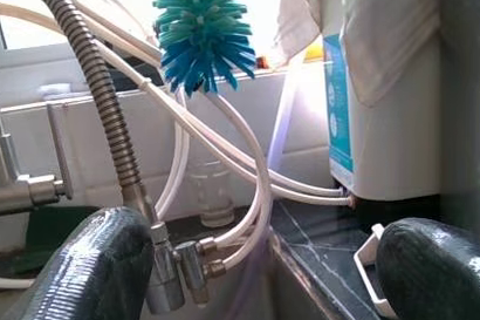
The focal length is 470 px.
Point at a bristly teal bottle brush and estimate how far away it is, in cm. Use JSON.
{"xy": [203, 32], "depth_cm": 26.6}
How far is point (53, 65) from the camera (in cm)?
46.5
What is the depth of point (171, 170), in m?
0.435
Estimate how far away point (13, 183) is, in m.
0.369
